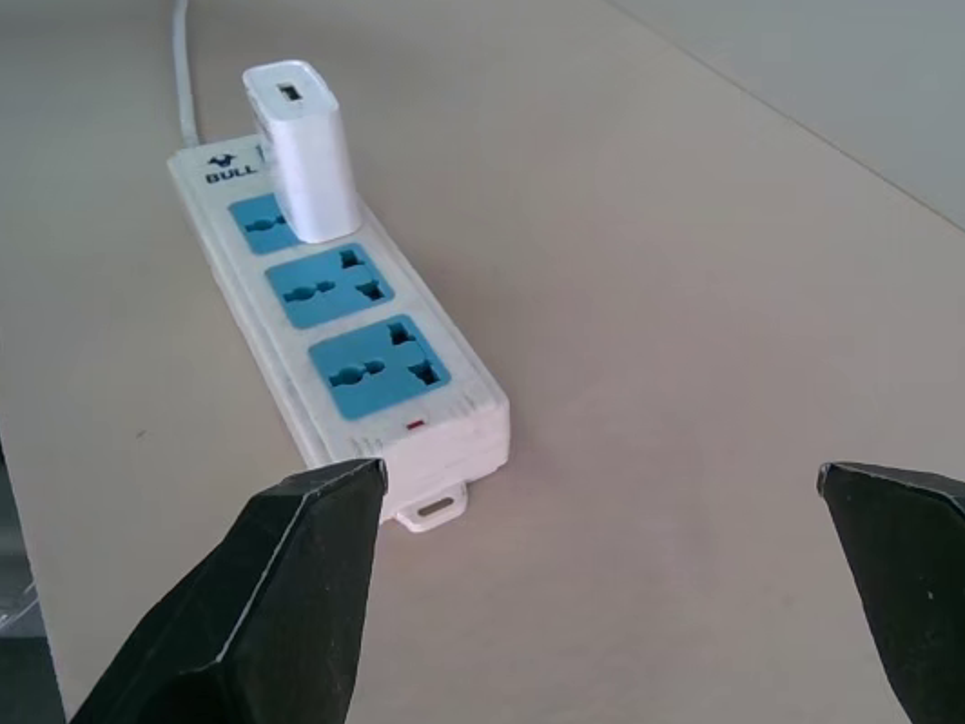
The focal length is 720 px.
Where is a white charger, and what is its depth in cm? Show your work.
Pixel: (292, 100)
Endpoints: (282, 61), (329, 238)
Apparent span = √((329 − 282)² + (238 − 61)²) = 183 px
Actual span ≈ 5.7 cm
Distance from the camera = focal length × actual span / apparent span = 720 × 5.7 / 183 = 22.4 cm
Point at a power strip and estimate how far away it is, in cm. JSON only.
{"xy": [369, 369], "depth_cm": 21.2}
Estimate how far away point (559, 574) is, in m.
0.211
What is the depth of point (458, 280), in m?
0.283
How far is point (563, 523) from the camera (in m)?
0.221
